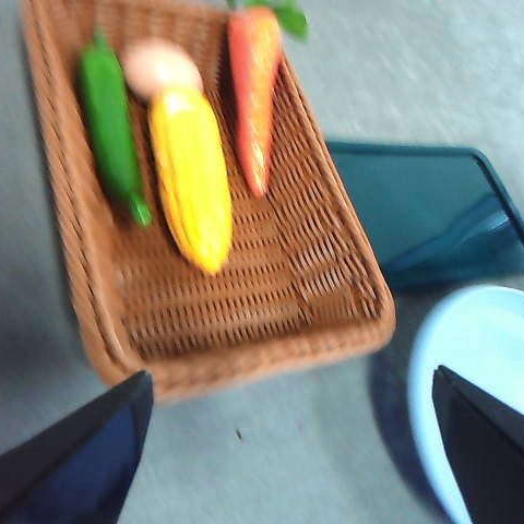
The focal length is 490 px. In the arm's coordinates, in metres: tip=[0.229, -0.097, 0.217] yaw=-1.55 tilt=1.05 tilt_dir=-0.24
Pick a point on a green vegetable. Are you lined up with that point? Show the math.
Green vegetable: at (112, 121)
Where the gripper would land if lowered straight down: (149, 518)
Gap right in the image ~ -0.074 m
Gap up in the image ~ 0.228 m
Image right, in the arm's axes = (cos(yaw), sin(yaw)) = (cos(-1.55), sin(-1.55)) = (0.021, -1.000)
Image up, in the arm's axes = (-sin(yaw), cos(yaw)) = (1.000, 0.021)
Move = gap right * image right + gap up * image up = -0.074 * (0.021, -1.000) + 0.228 * (1.000, 0.021) = (0.226, 0.079) m
Target = tip + move = (0.229, -0.097) + (0.226, 0.079) = (0.455, -0.018) m
Distance to move = sqrt(0.226**2 + 0.079**2) = 0.239 m
Lined up (within 0.02 m)? 0.239 >= 0.02, so no
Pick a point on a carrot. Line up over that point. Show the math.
Carrot: at (254, 88)
Where the gripper would land if lowered straight down: (149, 518)
Gap right in the image ~ 0.018 m
Gap up in the image ~ 0.292 m
Image right, in the arm's axes = (cos(yaw), sin(yaw)) = (cos(-1.55), sin(-1.55)) = (0.021, -1.000)
Image up, in the arm's axes = (-sin(yaw), cos(yaw)) = (1.000, 0.021)
Move = gap right * image right + gap up * image up = 0.018 * (0.021, -1.000) + 0.292 * (1.000, 0.021) = (0.292, -0.012) m
Target = tip + move = (0.229, -0.097) + (0.292, -0.012) = (0.521, -0.109) m
Distance to move = sqrt(0.292**2 + (-0.012)**2) = 0.292 m
Lined up before the move (within 0.02 m)? 0.292 >= 0.02, so no
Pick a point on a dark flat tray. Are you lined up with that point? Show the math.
Dark flat tray: at (428, 209)
Where the gripper would land if lowered straight down: (149, 518)
Gap right in the image ~ 0.230 m
Gap up in the image ~ 0.296 m
Image right, in the arm's axes = (cos(yaw), sin(yaw)) = (cos(-1.55), sin(-1.55)) = (0.021, -1.000)
Image up, in the arm's axes = (-sin(yaw), cos(yaw)) = (1.000, 0.021)
Move = gap right * image right + gap up * image up = 0.230 * (0.021, -1.000) + 0.296 * (1.000, 0.021) = (0.301, -0.224) m
Target = tip + move = (0.229, -0.097) + (0.301, -0.224) = (0.530, -0.321) m
Distance to move = sqrt(0.301**2 + (-0.224)**2) = 0.375 m
Lined up (within 0.02 m)? 0.375 >= 0.02, so no
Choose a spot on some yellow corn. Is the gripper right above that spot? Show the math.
Yellow corn: at (190, 180)
Where the gripper would land if lowered straight down: (149, 518)
Gap right in the image ~ -0.018 m (measured parallel to the ground, though from here the point appears right of the landing spot)
Gap up in the image ~ 0.184 m
Image right, in the arm's axes = (cos(yaw), sin(yaw)) = (cos(-1.55), sin(-1.55)) = (0.021, -1.000)
Image up, in the arm's axes = (-sin(yaw), cos(yaw)) = (1.000, 0.021)
Move = gap right * image right + gap up * image up = -0.018 * (0.021, -1.000) + 0.184 * (1.000, 0.021) = (0.184, 0.022) m
Target = tip + move = (0.229, -0.097) + (0.184, 0.022) = (0.413, -0.075) m
Distance to move = sqrt(0.184**2 + 0.022**2) = 0.185 m
Lined up (within 0.02 m)? 0.185 >= 0.02, so no
